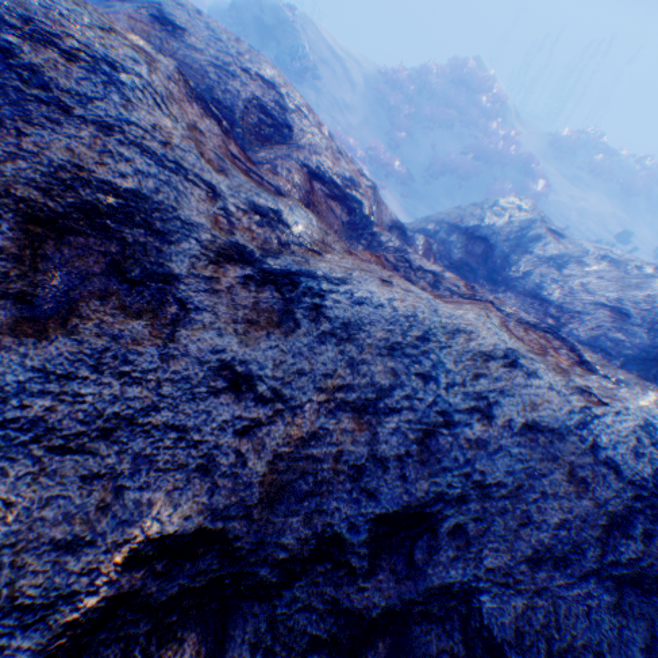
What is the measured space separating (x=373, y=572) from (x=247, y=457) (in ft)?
2.90

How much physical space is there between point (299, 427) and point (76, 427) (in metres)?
1.03

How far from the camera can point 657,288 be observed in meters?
6.89

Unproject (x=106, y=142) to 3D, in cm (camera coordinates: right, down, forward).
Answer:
(-114, -96, 216)

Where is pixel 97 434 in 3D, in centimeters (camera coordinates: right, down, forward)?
(-94, 42, 176)

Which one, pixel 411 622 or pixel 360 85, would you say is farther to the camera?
pixel 360 85

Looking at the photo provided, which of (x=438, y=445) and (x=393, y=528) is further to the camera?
(x=438, y=445)

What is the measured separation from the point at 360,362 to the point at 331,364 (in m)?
0.19

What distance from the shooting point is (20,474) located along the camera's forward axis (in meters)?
1.60

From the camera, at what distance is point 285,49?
17.2 m

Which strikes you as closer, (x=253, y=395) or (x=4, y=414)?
(x=4, y=414)

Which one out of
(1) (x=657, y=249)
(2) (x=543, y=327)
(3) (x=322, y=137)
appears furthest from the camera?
(1) (x=657, y=249)

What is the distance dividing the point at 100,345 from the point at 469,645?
2290 mm

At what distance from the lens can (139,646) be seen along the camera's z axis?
1787 millimetres

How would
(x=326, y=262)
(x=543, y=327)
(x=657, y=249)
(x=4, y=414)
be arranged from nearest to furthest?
(x=4, y=414)
(x=326, y=262)
(x=543, y=327)
(x=657, y=249)

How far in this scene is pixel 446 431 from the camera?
2.55m

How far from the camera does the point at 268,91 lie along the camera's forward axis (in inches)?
181

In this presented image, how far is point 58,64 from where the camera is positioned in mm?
2151

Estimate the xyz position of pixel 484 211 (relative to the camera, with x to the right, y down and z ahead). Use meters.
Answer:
(2.91, -2.22, 8.08)

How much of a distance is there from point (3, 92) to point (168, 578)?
2.34 meters

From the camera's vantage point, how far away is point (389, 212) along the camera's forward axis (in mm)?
6368

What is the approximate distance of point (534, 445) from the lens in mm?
2623

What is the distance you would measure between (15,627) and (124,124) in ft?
7.37
